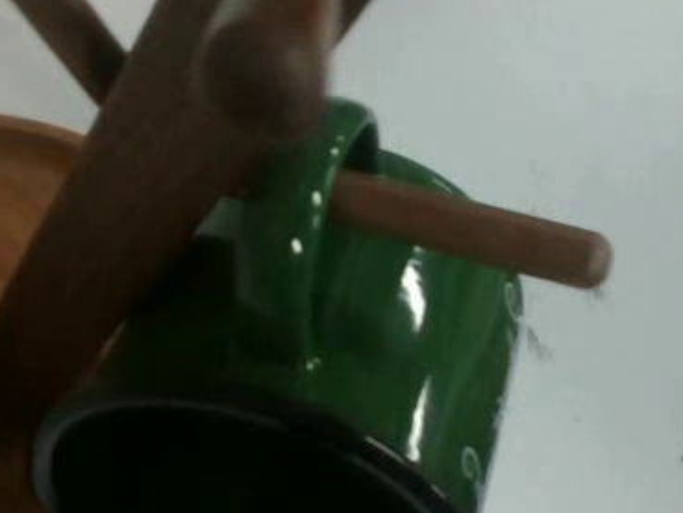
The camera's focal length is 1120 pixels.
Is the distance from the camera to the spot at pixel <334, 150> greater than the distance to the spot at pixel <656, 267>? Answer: No.
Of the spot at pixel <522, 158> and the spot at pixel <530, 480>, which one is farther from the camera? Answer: The spot at pixel <522, 158> sits farther back.
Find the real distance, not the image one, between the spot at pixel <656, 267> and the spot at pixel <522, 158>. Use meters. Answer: About 0.069m.
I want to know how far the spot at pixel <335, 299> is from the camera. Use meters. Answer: 0.195m.
